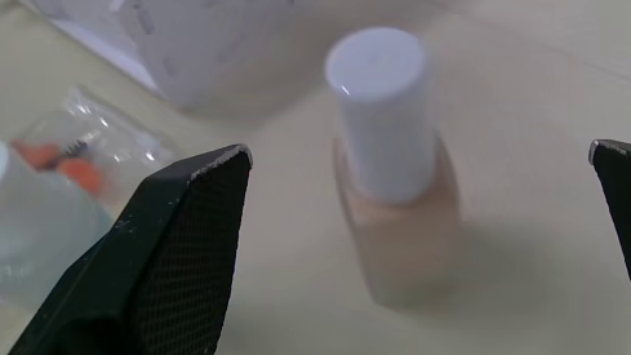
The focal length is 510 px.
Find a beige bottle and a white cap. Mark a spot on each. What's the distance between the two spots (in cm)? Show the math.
Beige bottle: at (392, 163), depth ≈ 12.7 cm
White cap: at (378, 65), depth ≈ 11.5 cm
Difference across the image ≈ 2.4 cm
Depth difference = 12.7 - 11.5 = 1.2 cm
Distance = √(difference across the image² + depth difference²) = √(2.4² + 1.2²) = 2.7 cm
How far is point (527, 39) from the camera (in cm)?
26.2
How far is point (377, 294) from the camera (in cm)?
18.1
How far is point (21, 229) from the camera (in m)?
0.112
